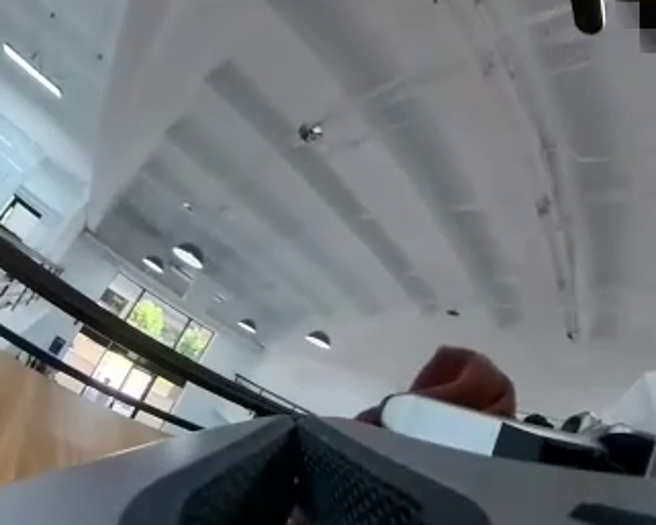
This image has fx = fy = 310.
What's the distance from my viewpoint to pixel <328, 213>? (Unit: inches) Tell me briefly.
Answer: From the lens, pixel <328, 213> is about 193.1 in away.
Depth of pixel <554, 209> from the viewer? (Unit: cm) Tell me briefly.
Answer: Pixel <554, 209> sits 286.9 cm from the camera.
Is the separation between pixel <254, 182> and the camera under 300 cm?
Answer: nope
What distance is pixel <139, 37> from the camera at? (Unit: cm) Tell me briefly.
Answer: In camera coordinates, pixel <139, 37> has a depth of 125.9 cm.
